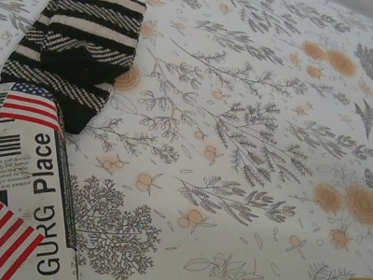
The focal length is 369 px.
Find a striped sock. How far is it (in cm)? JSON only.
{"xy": [77, 32], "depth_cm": 31.5}
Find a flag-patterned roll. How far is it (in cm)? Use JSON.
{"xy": [18, 209], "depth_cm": 21.2}
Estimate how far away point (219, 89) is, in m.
0.358
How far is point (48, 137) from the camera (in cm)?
23.4
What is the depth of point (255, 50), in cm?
40.4
